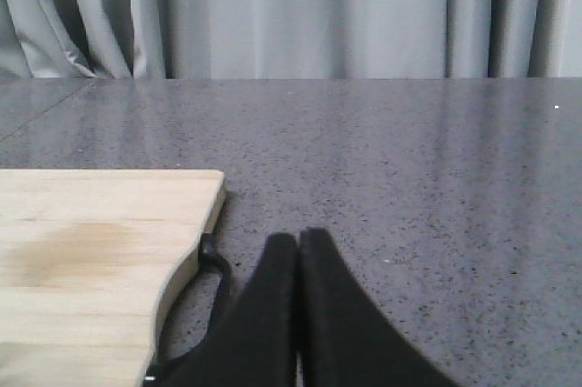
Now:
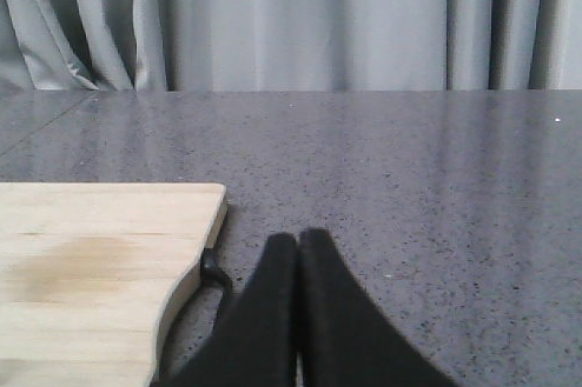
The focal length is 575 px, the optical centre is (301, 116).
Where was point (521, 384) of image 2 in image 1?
[518, 367]
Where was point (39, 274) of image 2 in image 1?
[37, 259]
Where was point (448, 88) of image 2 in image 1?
[447, 76]
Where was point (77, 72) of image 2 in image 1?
[75, 60]
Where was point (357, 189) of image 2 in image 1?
[356, 176]
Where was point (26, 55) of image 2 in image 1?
[24, 43]
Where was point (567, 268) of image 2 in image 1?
[565, 253]
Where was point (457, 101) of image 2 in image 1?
[456, 89]
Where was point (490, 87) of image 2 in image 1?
[490, 75]
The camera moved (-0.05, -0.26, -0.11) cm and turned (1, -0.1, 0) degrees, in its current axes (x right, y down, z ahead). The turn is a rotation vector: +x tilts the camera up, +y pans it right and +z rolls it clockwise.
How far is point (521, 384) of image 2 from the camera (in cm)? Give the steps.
Match in image 1: (518, 367)
Lens distortion: small
Corrected for the turn = (518, 367) rotated by (-1, 0.1, 0) degrees = (521, 379)
Parallax in y = 379 - 384 = -5 px, too small to triangulate
Depth: about 24.0 cm
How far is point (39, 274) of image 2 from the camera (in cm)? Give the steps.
Match in image 1: (37, 259)
Lens distortion: small
Corrected for the turn = (37, 259) rotated by (-1, 0.1, 0) degrees = (37, 270)
Parallax in y = 270 - 274 = -4 px, too small to triangulate
Depth: about 29.1 cm
